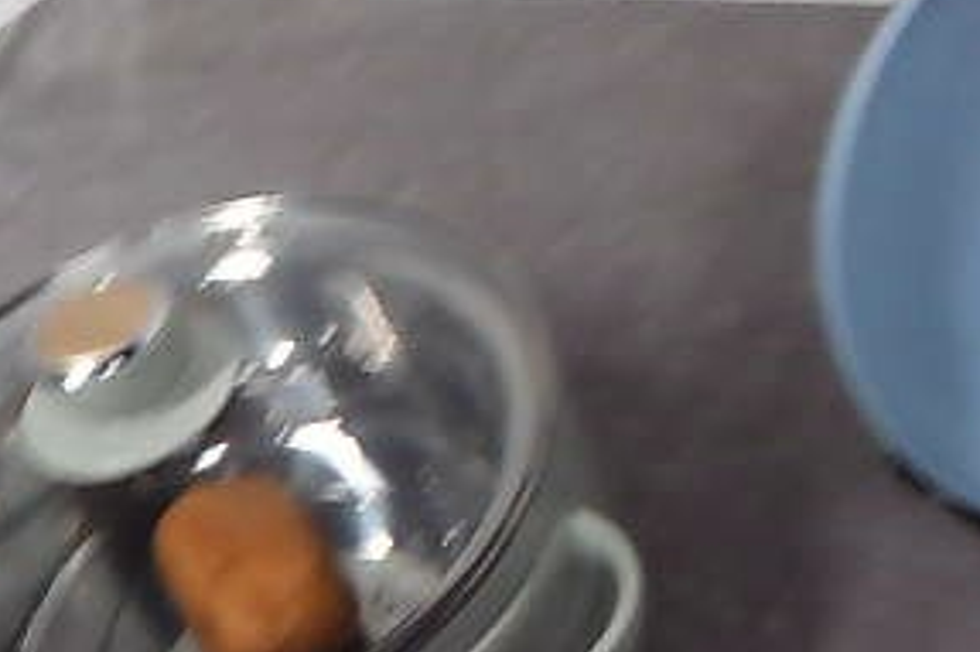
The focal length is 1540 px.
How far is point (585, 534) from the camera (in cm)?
42.2
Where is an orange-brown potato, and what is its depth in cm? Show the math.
Location: (244, 561)
Edges: (189, 620), (322, 542)
Apparent size = sqrt((322 - 189)^2 + (620 - 542)^2) = 154 px
True size: about 4.9 cm
Depth = focal length * true size / apparent size = 1540 * 4.9 / 154 = 49.0 cm
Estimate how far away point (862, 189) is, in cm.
44.8
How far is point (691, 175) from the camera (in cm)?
71.2
